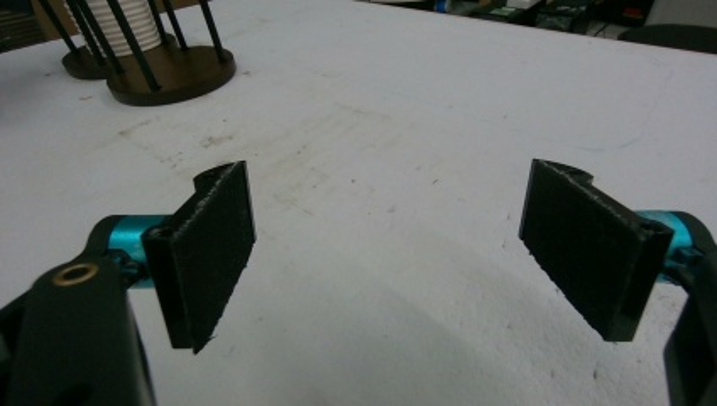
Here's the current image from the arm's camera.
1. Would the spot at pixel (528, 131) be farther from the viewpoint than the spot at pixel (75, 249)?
yes
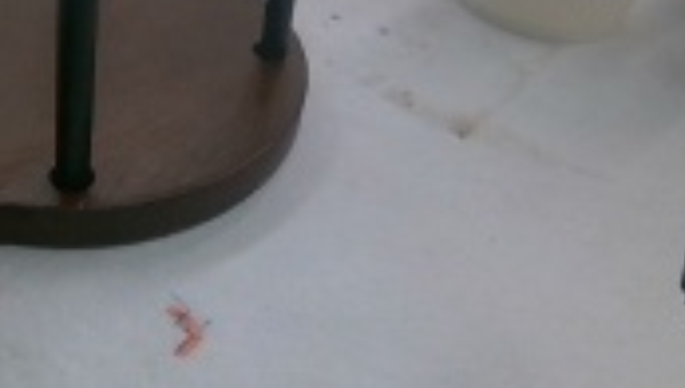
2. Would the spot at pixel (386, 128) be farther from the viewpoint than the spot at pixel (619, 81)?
no
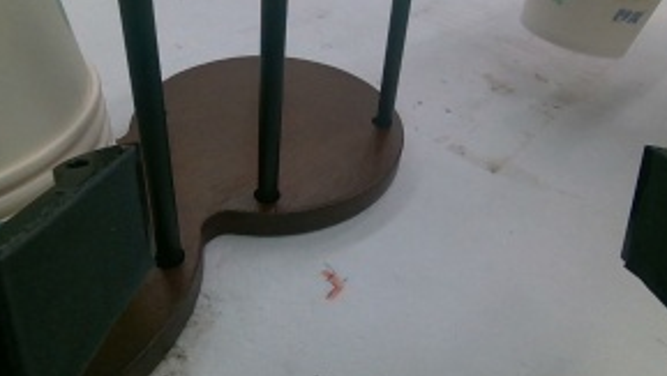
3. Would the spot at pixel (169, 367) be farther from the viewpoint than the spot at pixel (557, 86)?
no
